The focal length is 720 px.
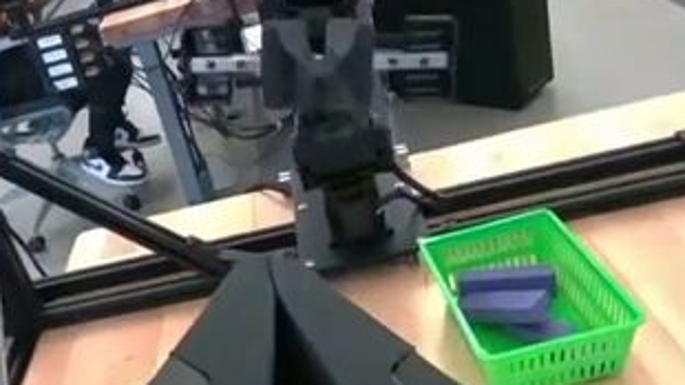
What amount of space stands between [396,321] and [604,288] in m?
0.164

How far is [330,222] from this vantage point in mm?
715

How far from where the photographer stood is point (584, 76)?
2.761 meters

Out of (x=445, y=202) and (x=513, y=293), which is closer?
(x=513, y=293)

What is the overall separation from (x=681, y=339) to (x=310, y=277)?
537 millimetres

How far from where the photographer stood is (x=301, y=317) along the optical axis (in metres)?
0.085

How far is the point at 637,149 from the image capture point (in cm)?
75.4

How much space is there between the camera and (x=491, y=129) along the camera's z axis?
2491 mm

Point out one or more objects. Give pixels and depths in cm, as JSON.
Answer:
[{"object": "green tray", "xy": [531, 304], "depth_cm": 58.5}]

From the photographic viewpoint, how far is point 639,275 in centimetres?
63.4

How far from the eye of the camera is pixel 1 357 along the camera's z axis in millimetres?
646

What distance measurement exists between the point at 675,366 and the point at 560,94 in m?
2.238

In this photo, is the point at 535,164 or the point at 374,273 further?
the point at 535,164

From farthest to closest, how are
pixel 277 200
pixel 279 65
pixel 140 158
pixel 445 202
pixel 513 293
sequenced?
pixel 140 158 > pixel 277 200 > pixel 445 202 > pixel 513 293 > pixel 279 65

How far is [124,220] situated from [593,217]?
43.7 centimetres

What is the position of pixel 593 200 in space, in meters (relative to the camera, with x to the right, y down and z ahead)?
(0.225, 0.006, 0.710)

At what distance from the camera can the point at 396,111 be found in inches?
108.18

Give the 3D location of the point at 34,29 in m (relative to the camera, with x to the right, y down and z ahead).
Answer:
(-0.837, -0.444, 1.814)
